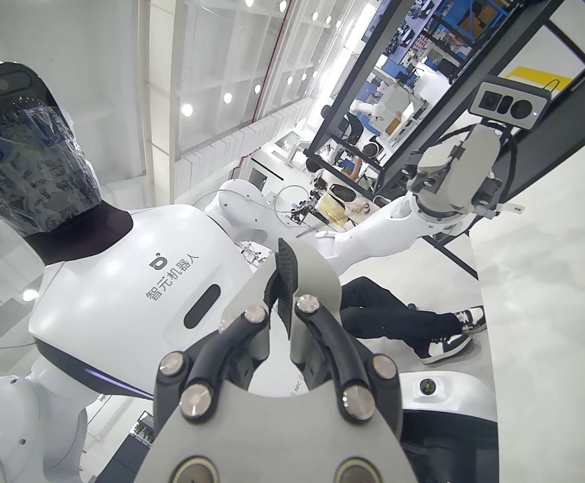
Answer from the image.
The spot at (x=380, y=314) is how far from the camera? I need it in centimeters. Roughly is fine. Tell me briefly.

The spot at (x=380, y=314) sits about 97 cm away.

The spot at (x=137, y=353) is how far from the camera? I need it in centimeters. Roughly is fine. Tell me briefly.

The spot at (x=137, y=353) sits about 24 cm away.

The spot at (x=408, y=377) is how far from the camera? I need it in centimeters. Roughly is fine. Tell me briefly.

The spot at (x=408, y=377) sits about 63 cm away.

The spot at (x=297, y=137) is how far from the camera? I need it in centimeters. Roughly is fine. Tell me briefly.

The spot at (x=297, y=137) sits about 519 cm away.

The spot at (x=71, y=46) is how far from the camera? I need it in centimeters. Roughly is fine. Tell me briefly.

The spot at (x=71, y=46) sits about 159 cm away.

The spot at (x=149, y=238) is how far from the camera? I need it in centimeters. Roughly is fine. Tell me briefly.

The spot at (x=149, y=238) sits about 30 cm away.

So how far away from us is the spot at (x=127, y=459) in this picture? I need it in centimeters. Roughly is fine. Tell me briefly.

The spot at (x=127, y=459) sits about 255 cm away.

